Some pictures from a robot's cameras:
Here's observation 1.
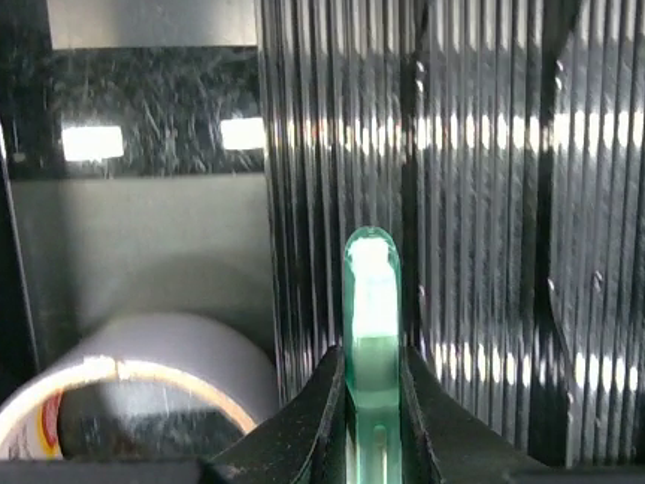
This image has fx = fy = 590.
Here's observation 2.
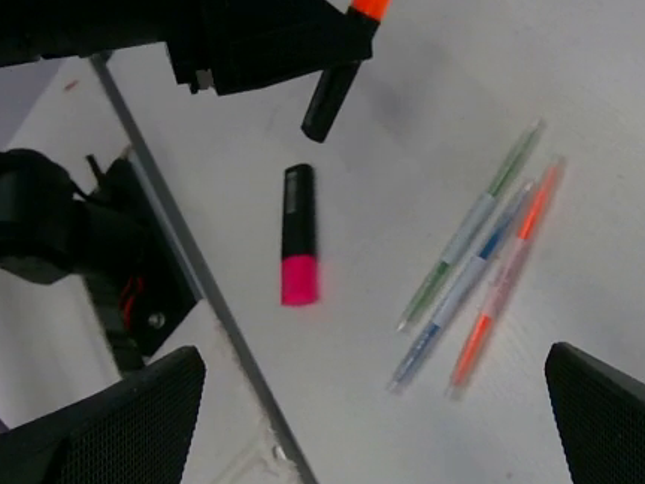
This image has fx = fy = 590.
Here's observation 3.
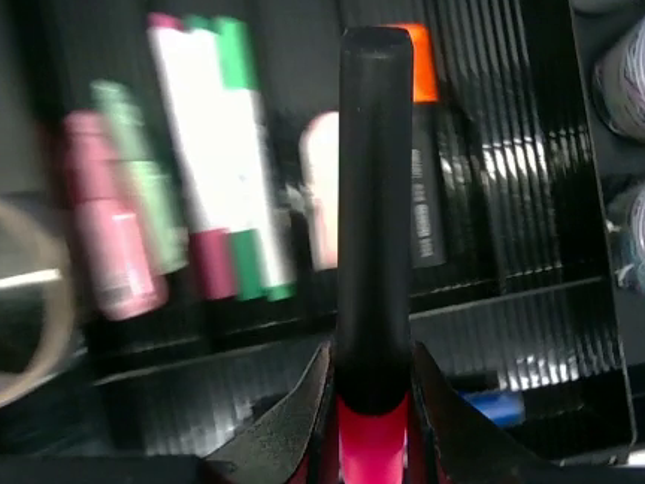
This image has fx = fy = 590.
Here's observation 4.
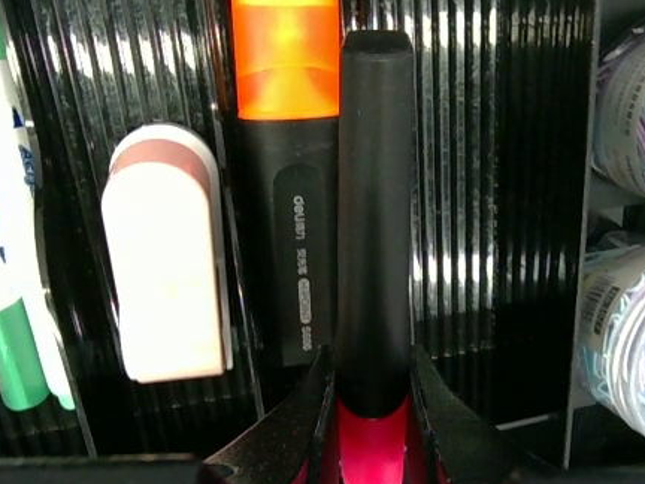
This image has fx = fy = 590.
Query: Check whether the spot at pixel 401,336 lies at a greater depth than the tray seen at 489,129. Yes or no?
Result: No
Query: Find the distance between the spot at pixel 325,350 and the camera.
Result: 14.0 centimeters
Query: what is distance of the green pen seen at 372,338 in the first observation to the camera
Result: 13.3 centimeters
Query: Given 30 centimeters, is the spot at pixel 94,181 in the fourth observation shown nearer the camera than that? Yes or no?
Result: Yes
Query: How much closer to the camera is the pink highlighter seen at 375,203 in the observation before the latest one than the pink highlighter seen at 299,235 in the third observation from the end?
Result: 30.9 centimeters
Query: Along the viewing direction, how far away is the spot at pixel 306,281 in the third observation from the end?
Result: 40.7 centimeters
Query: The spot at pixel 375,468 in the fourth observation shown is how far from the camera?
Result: 12.7 centimeters
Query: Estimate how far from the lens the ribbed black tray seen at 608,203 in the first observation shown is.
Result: 18.5 centimeters
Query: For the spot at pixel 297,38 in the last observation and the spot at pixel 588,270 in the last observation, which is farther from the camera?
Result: The spot at pixel 588,270 in the last observation
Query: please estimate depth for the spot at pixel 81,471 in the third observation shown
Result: 3.6 centimeters
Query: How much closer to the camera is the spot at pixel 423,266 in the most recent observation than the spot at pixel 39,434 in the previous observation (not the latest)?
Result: 8.7 centimeters
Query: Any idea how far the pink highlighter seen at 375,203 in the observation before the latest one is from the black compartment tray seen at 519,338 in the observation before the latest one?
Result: 19.0 centimeters
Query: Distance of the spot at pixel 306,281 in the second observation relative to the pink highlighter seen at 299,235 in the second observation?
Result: 3.3 centimeters
